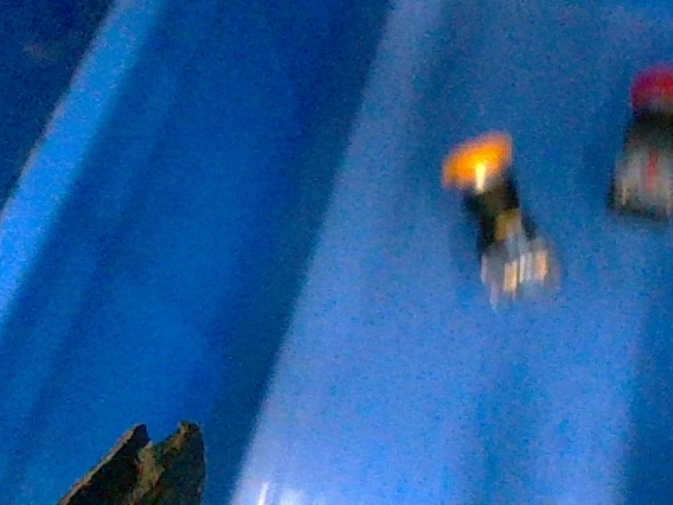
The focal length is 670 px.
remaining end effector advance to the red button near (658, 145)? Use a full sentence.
The gripper's remaining advance to be level with the red button near (658, 145) is 27.6 centimetres.
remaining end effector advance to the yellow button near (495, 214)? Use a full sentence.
The gripper's remaining advance to be level with the yellow button near (495, 214) is 24.7 centimetres.
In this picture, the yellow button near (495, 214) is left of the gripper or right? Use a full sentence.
With the gripper as reference, the yellow button near (495, 214) sits to the right.
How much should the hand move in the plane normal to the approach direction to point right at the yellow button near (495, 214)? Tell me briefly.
The gripper should go 2.2 centimetres right and 6.4 centimetres down.
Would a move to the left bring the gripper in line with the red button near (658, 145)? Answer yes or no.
No.
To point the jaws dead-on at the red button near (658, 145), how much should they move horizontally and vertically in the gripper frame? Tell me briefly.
Move the gripper 11.0 centimetres right and 3.6 centimetres down.
